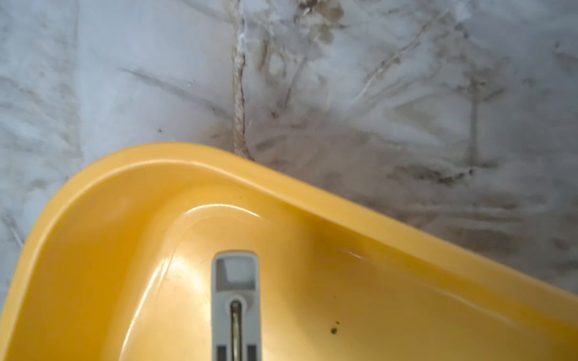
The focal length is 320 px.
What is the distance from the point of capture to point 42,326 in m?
0.09

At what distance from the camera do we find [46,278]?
8.8 centimetres

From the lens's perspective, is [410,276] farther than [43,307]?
Yes

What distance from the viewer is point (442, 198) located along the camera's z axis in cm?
14.7

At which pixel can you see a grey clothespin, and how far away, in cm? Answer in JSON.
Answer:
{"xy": [236, 287], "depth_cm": 7.7}

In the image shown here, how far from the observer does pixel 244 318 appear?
7.5 cm

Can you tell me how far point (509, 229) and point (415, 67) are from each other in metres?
0.07

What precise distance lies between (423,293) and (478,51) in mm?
94

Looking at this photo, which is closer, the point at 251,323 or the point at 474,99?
the point at 251,323

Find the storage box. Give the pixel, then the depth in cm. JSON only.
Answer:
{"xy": [63, 266], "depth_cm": 9.4}

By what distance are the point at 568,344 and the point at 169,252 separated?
0.551 feet

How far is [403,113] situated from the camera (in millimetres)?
147

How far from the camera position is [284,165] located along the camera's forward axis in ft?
0.48

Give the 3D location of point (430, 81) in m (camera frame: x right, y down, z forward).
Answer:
(0.056, -0.037, 0.147)

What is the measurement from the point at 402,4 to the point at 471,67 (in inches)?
1.46

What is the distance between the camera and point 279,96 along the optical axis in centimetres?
14.8

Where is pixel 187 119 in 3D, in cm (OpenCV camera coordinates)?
(-4.9, -2.7, 14.8)

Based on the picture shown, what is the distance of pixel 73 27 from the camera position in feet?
0.49
